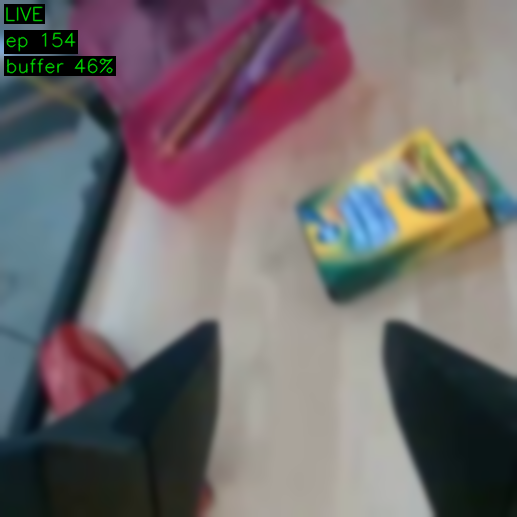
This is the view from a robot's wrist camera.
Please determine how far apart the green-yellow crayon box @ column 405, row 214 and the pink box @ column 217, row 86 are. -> 26.7 centimeters
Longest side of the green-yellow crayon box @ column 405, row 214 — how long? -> 11.5 centimeters
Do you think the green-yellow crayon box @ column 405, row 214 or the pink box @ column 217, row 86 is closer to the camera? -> The green-yellow crayon box
